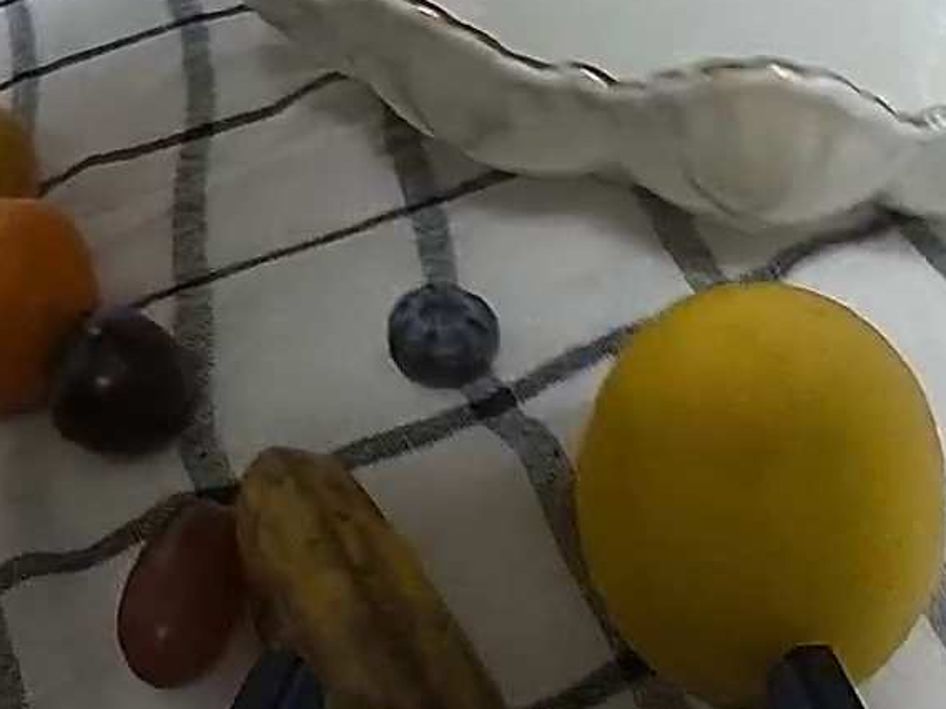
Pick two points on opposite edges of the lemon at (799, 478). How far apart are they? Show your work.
Actual size ~ 4.8 cm
Endpoints: (585, 559), (934, 428)
Size in the image = sqrt((934 - 585)**2 + (559 - 428)**2) = 373 px
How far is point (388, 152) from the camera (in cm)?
24.0
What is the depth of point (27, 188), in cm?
21.4
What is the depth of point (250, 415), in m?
0.19
